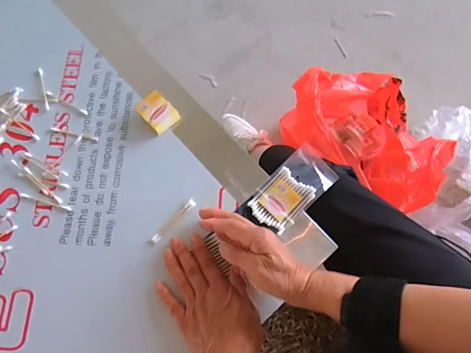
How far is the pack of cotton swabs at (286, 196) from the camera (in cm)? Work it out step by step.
Opposite edges: (255, 224), (322, 159)
True span ≈ 12.6 cm
Apparent span = sqrt((322 - 255)^2 + (224 - 159)^2) = 93 px
Focal length ≈ 350 px
Depth = focal length * true span / apparent span = 350 * 12.6 / 93 = 47.4 cm
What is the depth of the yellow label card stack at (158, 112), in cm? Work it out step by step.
Opposite edges: (144, 97), (171, 127)
True span ≈ 5.6 cm
Apparent span = sqrt((171 - 144)^2 + (127 - 97)^2) = 40 px
Depth = focal length * true span / apparent span = 350 * 5.6 / 40 = 49.0 cm
